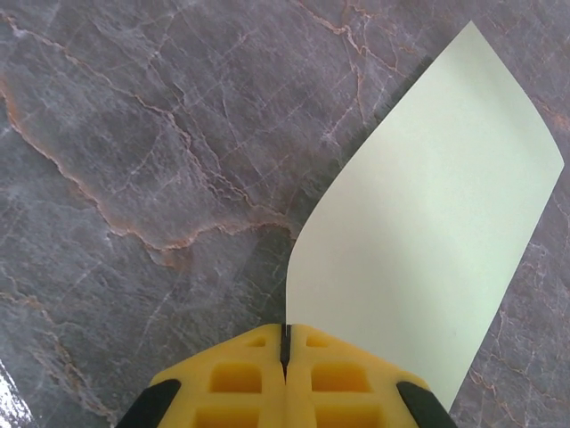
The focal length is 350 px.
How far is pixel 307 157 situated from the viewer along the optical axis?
0.453 feet

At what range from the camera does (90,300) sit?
10.2 cm

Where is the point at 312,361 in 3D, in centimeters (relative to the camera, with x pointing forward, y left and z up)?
(7.0, -0.5, -3.0)

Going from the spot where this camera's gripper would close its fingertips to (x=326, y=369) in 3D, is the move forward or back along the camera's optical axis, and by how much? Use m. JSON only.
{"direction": "back", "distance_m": 0.024}

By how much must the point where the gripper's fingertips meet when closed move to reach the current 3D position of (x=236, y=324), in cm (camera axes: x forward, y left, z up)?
(2.4, 1.8, -0.3)

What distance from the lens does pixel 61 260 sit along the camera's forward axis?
101mm

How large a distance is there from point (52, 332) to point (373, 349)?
108 mm

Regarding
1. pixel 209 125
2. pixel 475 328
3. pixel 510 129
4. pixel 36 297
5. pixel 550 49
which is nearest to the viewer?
pixel 36 297

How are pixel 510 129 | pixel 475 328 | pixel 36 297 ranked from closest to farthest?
pixel 36 297 < pixel 475 328 < pixel 510 129

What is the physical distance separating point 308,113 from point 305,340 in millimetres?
93

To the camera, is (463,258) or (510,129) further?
(510,129)

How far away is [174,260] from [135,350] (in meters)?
0.029

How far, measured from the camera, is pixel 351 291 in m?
0.134

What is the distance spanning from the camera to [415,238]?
0.491ft

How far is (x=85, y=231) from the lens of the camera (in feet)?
0.344

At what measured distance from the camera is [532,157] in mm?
192

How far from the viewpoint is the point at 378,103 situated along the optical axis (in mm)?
157

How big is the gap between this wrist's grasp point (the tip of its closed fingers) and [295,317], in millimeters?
32

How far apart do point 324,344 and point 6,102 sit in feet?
0.374

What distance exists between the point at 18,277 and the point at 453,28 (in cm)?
22.1

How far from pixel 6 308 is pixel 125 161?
52 mm

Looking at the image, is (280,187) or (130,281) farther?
(280,187)

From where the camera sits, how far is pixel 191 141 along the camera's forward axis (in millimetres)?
122

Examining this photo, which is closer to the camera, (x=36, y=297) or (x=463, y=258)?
(x=36, y=297)

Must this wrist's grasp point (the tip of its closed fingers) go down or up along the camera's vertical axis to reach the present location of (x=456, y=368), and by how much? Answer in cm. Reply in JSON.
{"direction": "down", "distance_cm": 3.3}

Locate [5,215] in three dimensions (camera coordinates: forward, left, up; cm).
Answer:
(9.8, 8.0, -0.1)

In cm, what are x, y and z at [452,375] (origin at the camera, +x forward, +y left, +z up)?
(14.8, -7.0, -7.0)
